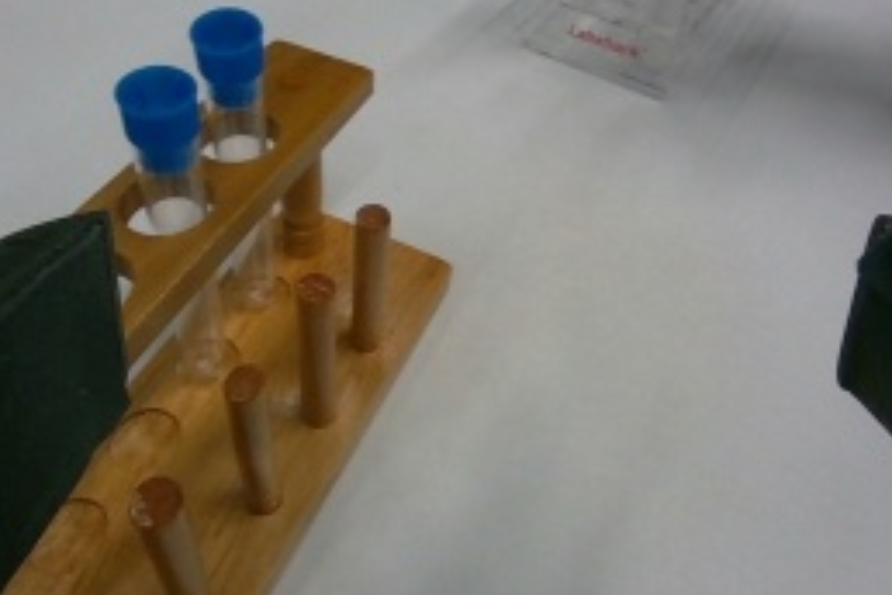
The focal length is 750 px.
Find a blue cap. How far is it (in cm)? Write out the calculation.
Pixel: (226, 32)
Opposite edges: (222, 8), (236, 104)
Apparent size = sqrt((236 - 222)^2 + (104 - 8)^2) = 97 px
Real size: about 2.2 cm
Distance = focal length * real size / apparent size = 750 * 2.2 / 97 = 17.0 cm
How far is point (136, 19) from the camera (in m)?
0.39
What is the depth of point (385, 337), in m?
0.24
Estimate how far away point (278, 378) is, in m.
0.23
